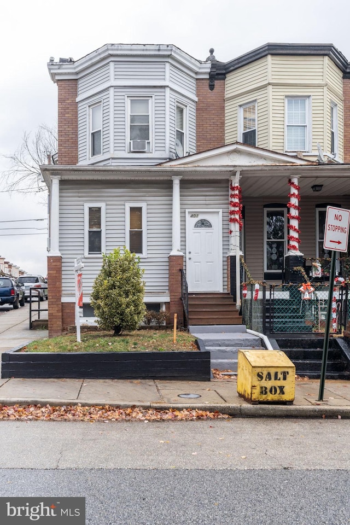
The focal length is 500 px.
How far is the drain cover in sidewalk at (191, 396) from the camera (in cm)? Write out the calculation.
Endpoints: (178, 396), (201, 396)
Actual size ≈ 37.2 cm
Apparent size = 201 - 178 = 23 px
Depth = focal length × actual size / apparent size = 500 × 37.2 / 23 = 808.7 cm
